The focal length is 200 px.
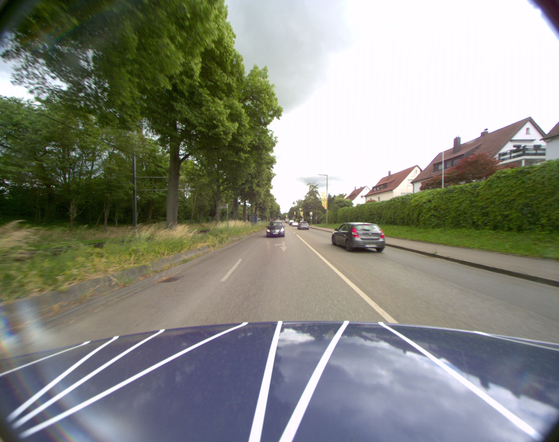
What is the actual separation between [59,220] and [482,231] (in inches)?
1394

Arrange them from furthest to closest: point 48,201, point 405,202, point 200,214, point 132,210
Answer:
1. point 200,214
2. point 132,210
3. point 48,201
4. point 405,202

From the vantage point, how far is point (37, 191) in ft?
60.6

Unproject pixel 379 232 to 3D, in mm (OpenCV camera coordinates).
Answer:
(4213, 420, 8372)

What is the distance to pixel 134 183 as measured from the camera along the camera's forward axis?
24376 millimetres

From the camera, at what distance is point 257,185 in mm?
27068

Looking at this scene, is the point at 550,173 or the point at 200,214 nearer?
the point at 550,173

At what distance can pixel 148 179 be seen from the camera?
29.5 meters

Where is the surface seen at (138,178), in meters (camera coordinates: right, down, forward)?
(-18.76, -5.92, 25.92)

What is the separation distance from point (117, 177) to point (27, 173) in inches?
255

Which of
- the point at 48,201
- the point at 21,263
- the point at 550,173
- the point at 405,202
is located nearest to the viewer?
the point at 21,263

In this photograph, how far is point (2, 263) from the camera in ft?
12.2

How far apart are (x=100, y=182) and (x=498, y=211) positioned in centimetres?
3038

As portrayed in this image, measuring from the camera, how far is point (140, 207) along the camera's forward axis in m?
29.3

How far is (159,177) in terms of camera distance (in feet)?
102

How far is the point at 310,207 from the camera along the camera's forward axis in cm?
6481

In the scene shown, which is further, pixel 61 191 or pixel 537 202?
pixel 61 191

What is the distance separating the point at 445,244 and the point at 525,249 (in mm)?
3273

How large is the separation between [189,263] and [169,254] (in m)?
0.81

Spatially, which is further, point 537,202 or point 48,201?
point 48,201

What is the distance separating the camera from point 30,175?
17.9 metres

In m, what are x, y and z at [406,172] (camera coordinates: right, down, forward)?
(25.99, -10.47, 40.64)

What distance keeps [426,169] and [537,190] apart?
28770 mm
